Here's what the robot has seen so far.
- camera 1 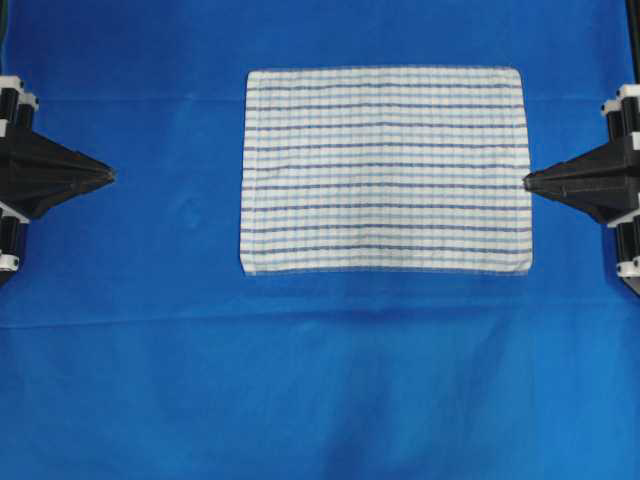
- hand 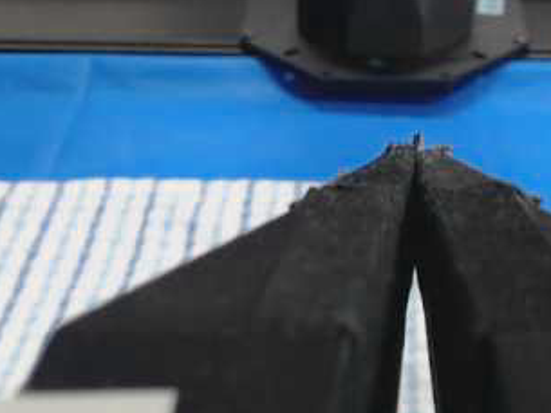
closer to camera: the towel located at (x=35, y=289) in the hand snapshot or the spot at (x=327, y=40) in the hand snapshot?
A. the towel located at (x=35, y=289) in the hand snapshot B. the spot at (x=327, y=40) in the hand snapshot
A

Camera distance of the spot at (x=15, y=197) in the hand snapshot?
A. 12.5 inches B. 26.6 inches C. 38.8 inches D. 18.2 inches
B

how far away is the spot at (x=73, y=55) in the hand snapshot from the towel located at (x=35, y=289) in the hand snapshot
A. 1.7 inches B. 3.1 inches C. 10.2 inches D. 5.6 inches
C

